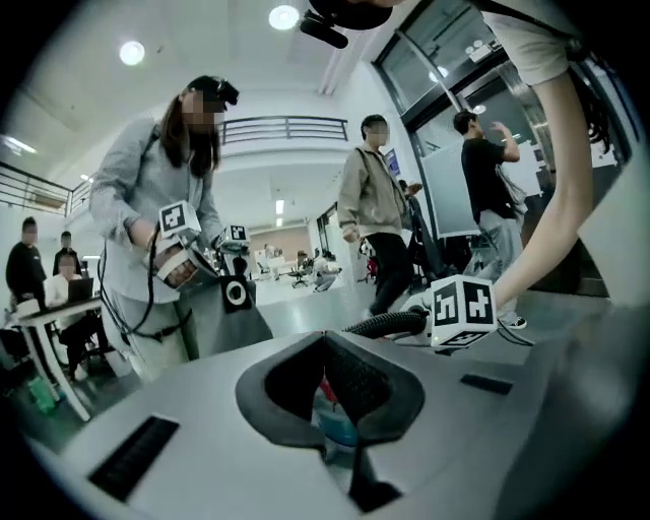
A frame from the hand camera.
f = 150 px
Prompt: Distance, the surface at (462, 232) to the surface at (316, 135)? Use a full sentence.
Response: From the surface at (462, 232) to the surface at (316, 135) it is 3.30 m.

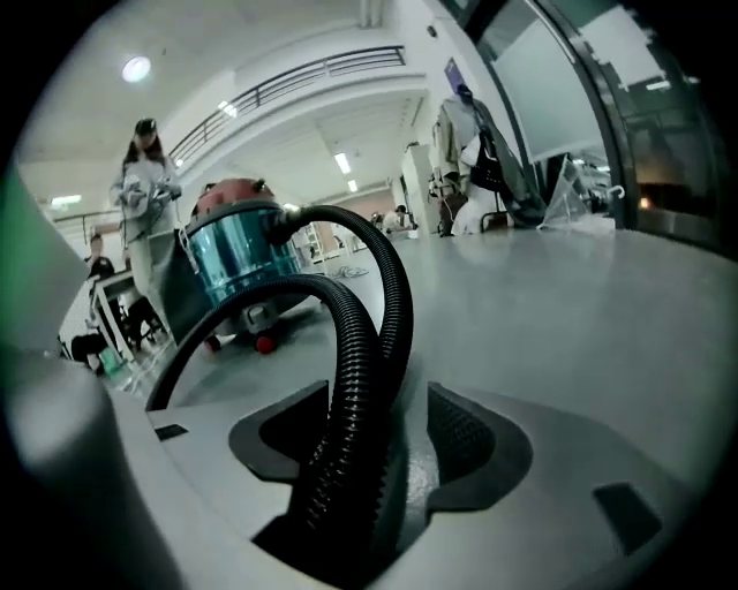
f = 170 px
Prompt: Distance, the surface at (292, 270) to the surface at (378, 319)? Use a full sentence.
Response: From the surface at (292, 270) to the surface at (378, 319) it is 0.29 m.

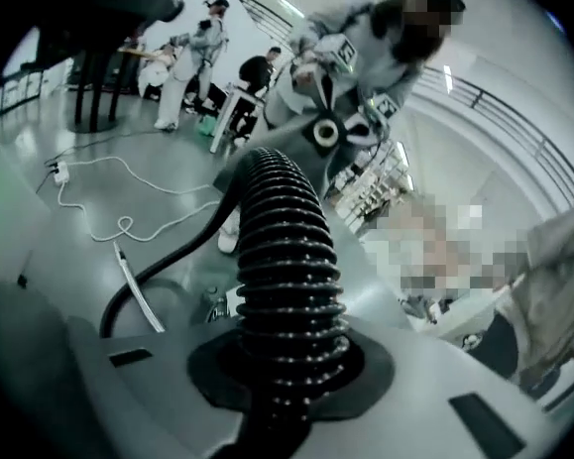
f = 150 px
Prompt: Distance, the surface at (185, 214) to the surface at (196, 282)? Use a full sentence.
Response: From the surface at (185, 214) to the surface at (196, 282) it is 0.43 m.

